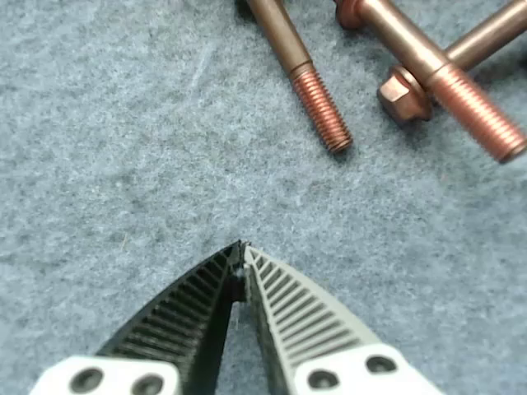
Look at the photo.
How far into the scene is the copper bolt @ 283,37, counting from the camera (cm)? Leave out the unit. 12.0
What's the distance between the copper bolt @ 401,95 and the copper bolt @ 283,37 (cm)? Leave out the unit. 4.2
